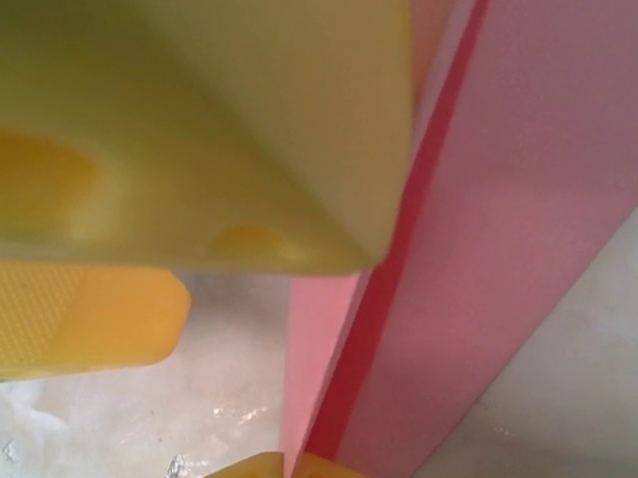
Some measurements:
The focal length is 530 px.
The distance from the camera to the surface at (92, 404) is 130 mm.
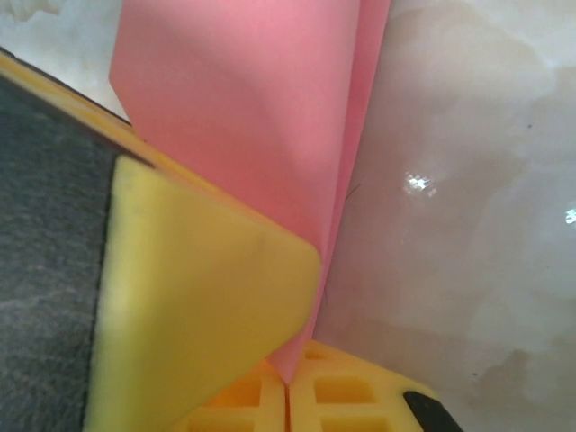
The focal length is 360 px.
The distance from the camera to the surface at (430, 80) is 87 mm.
